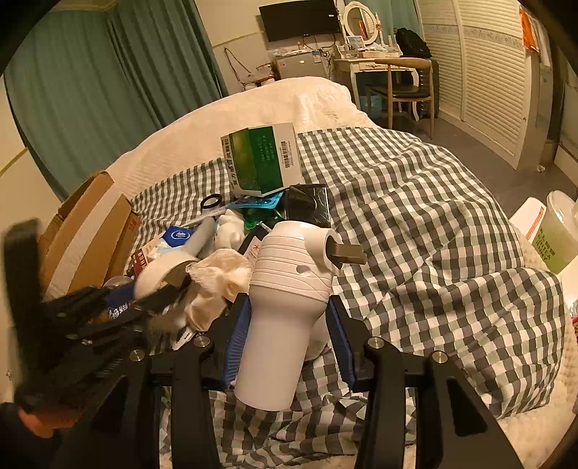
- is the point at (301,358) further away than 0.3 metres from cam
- No.
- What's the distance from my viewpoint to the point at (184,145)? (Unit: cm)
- I'd estimate 47.0 centimetres.
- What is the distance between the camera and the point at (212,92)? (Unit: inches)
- I'd say 73.0 inches.
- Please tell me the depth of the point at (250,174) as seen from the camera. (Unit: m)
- 0.263 metres.
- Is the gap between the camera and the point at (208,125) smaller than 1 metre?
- Yes.
